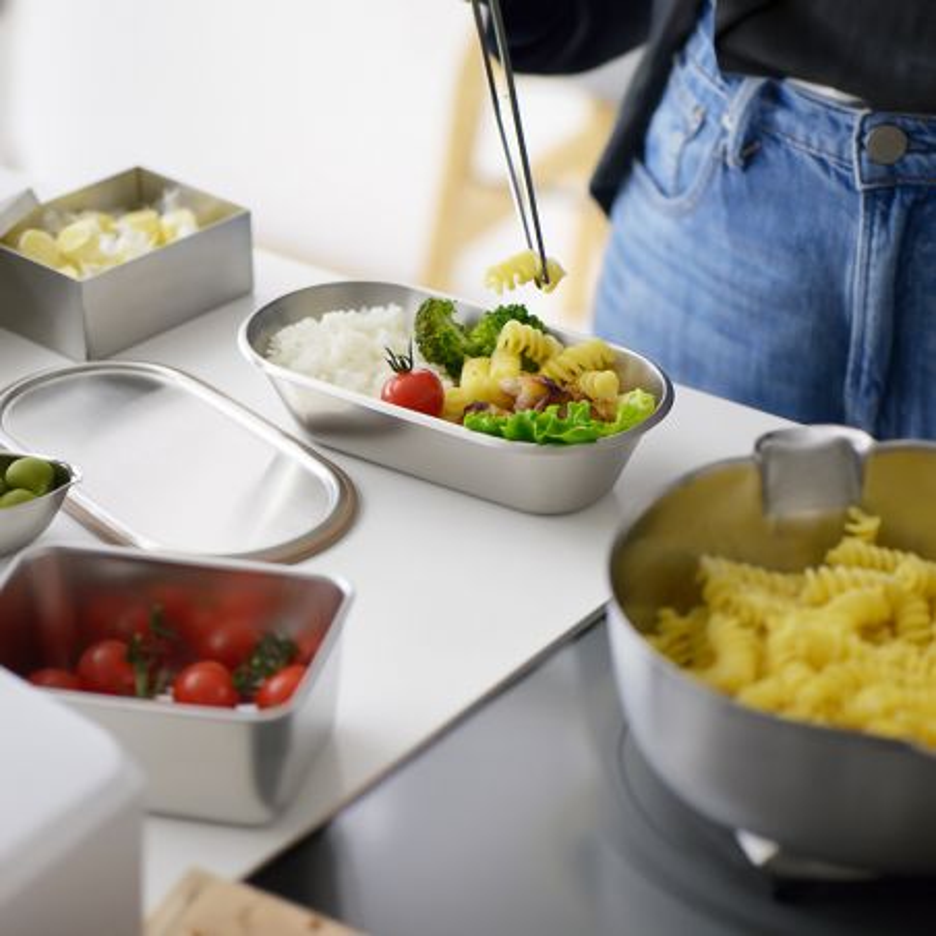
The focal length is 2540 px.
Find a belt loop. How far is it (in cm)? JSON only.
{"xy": [740, 121], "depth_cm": 137.2}
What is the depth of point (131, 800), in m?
0.91
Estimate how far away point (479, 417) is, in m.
1.17
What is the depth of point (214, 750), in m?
0.97
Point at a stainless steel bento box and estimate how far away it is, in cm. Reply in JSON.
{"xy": [437, 435], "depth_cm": 116.9}
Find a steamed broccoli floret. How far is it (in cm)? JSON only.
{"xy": [442, 336], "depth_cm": 122.6}
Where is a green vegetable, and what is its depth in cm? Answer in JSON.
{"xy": [566, 423], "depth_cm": 115.1}
